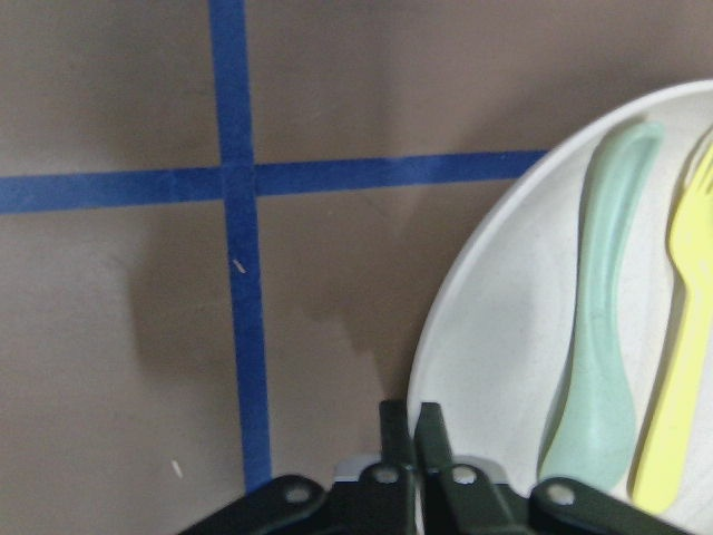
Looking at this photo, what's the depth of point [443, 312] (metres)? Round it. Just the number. 0.18
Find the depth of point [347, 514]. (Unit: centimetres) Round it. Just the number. 10
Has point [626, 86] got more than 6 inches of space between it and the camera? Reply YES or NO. YES.
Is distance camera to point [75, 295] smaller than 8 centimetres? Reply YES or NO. NO.
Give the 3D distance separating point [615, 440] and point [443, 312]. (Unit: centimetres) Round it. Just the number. 11
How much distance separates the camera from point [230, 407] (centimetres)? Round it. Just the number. 18
